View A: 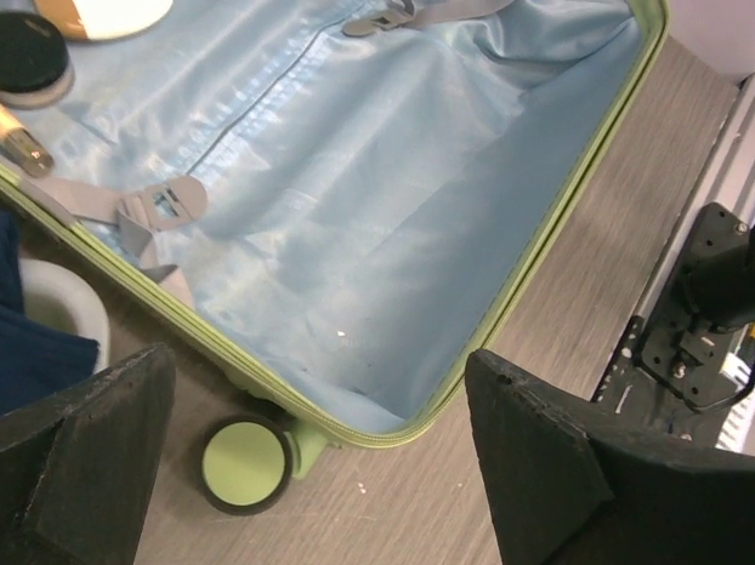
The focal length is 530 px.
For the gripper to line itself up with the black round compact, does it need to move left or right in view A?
left

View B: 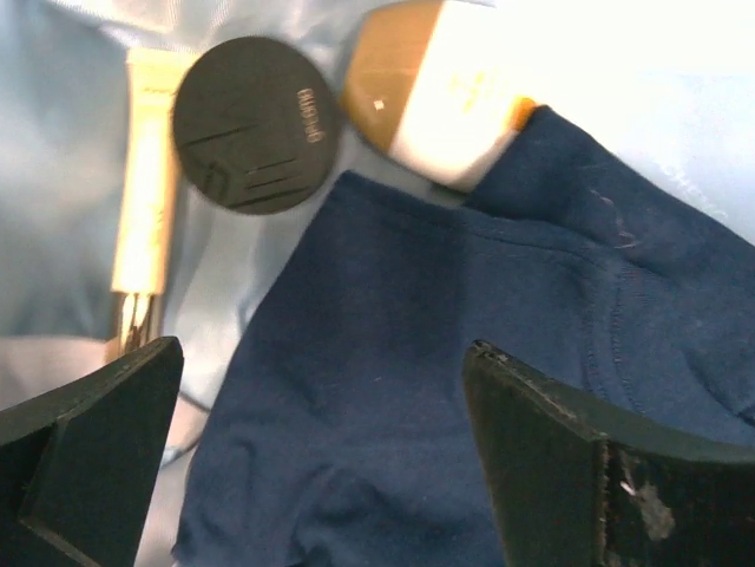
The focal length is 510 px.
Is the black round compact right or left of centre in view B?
left

